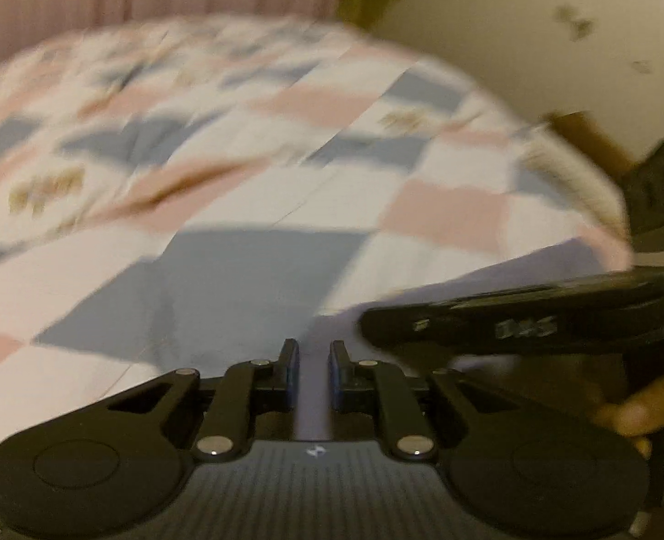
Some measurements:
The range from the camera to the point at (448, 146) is 42.5 centimetres.
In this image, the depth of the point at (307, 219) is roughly 24.1 centimetres.
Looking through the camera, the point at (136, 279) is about 18.4 centimetres away.
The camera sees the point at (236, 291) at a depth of 19.3 centimetres.
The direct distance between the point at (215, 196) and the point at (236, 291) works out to 10.3 centimetres.
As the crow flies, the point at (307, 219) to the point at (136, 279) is 12.3 centimetres.
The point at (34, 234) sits 18.9 centimetres from the camera.
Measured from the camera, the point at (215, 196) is 25.8 centimetres away.
